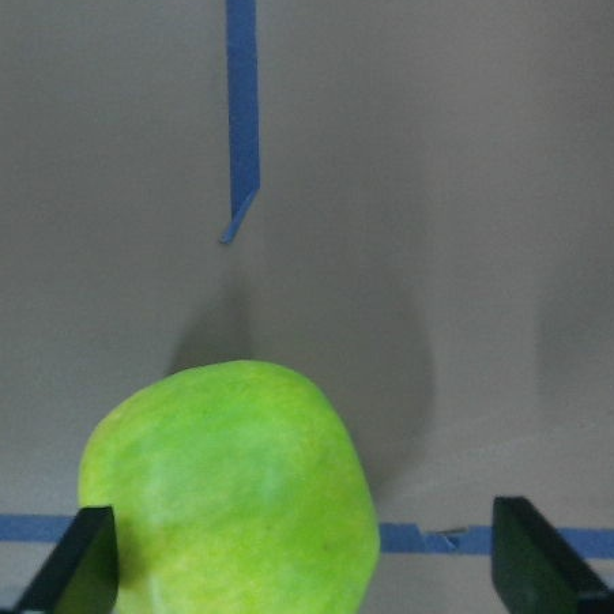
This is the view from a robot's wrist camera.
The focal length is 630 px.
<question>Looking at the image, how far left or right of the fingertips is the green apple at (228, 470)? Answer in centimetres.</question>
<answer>left: 1.8 cm</answer>
